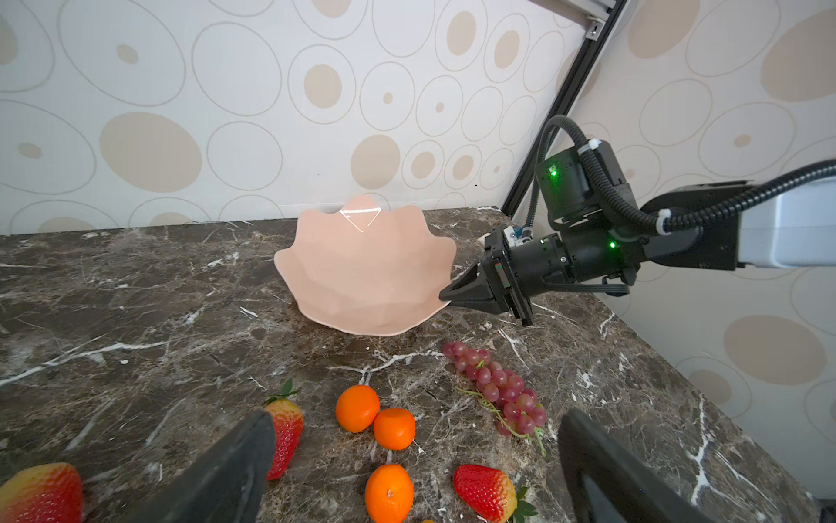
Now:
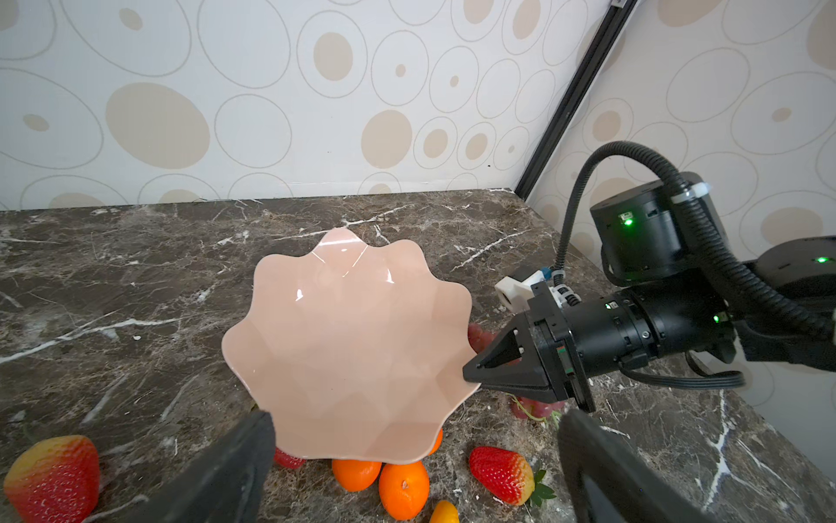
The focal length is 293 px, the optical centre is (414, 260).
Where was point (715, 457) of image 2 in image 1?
[695, 470]
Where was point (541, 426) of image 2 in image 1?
[524, 443]
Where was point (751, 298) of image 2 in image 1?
moved
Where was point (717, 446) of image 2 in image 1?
[697, 459]
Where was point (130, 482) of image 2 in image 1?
[113, 509]
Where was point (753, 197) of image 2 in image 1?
hidden
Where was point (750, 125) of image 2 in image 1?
[715, 150]
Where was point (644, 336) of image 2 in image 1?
moved
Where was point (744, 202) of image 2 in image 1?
hidden
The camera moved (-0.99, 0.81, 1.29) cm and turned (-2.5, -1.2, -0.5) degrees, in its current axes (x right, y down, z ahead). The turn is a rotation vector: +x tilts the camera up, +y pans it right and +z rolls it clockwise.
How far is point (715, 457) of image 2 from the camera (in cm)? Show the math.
In image 1: (695, 470)
Lens distortion: small, but non-square pixels can throw off triangulation
Depth ~ 37.4 cm
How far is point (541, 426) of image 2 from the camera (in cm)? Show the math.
In image 1: (524, 443)
Lens distortion: small, but non-square pixels can throw off triangulation
Depth ~ 34.2 cm
